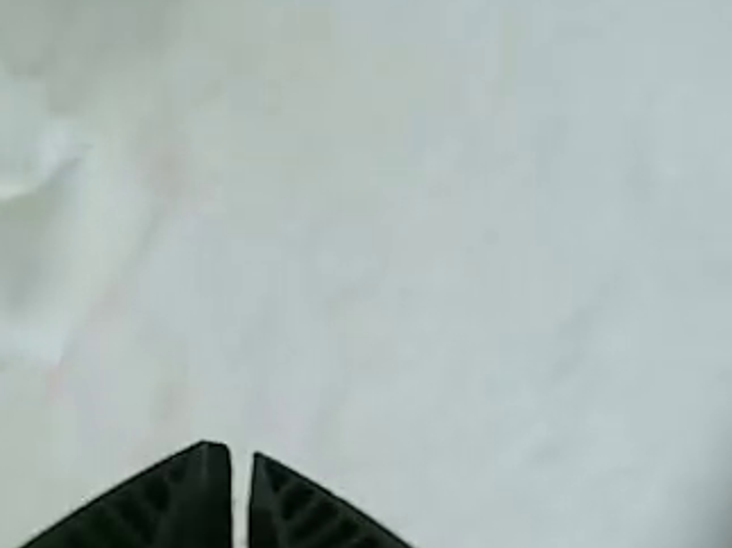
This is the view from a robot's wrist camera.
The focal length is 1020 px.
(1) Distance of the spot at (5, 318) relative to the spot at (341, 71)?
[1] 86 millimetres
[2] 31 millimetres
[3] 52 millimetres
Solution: 1
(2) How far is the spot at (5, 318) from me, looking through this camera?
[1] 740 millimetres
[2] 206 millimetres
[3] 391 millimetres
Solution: 2
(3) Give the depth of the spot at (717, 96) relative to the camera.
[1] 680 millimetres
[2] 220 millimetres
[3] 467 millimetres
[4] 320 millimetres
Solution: 2
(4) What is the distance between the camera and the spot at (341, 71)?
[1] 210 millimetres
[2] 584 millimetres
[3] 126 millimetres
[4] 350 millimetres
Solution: 1
